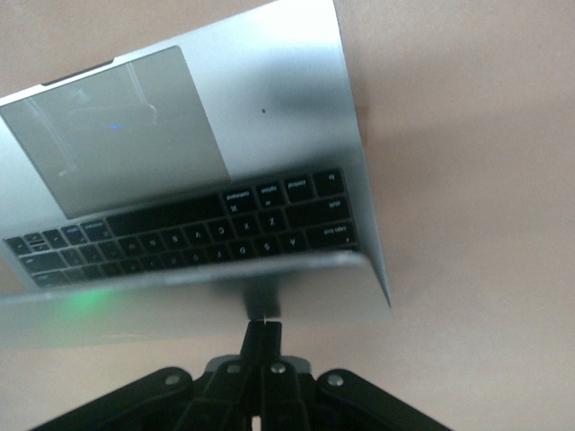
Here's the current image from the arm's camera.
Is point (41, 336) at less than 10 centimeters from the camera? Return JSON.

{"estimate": false}

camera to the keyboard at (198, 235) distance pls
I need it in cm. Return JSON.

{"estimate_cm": 24.5}

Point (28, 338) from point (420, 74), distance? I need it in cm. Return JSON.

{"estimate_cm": 29.3}

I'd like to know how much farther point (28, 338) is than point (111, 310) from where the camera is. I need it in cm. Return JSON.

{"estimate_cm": 5.1}

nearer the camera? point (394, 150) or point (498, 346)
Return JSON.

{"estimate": "point (394, 150)"}

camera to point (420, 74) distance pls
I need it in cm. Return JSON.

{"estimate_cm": 18.5}

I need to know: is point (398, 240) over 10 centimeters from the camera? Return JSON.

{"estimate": true}

